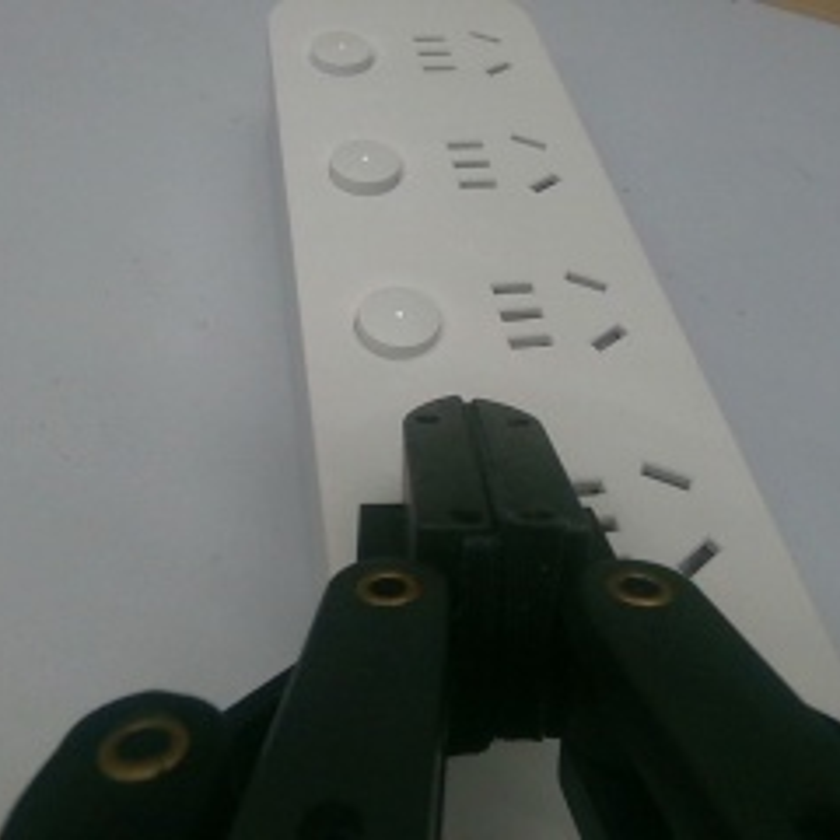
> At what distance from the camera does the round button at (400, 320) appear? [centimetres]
13.1 centimetres
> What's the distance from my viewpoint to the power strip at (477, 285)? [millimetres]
140 millimetres
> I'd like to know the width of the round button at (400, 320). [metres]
0.014 metres
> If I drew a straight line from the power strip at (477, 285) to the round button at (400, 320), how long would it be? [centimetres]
1.8 centimetres
